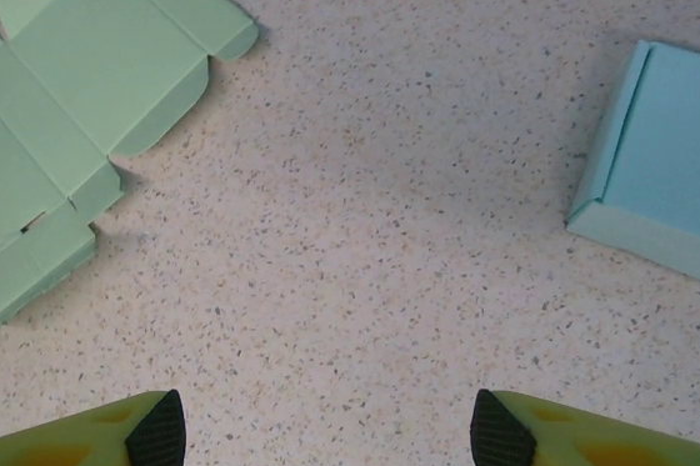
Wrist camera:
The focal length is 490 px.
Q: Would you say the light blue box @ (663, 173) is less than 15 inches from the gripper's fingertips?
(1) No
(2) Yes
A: 2
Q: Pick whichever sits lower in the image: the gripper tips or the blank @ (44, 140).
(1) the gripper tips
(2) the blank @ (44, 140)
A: 1
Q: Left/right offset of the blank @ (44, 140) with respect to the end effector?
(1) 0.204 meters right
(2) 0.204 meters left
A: 2
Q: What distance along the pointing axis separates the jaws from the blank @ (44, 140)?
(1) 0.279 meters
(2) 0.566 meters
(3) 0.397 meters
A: 1
